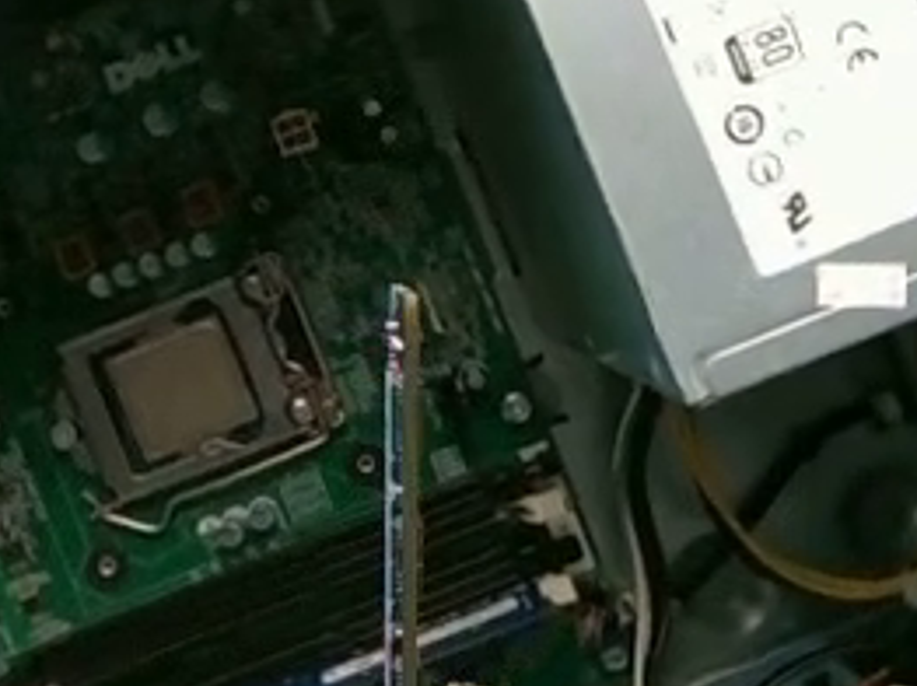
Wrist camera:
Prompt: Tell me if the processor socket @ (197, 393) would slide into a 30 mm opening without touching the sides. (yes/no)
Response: no

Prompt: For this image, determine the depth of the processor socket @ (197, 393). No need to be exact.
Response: ~37 cm

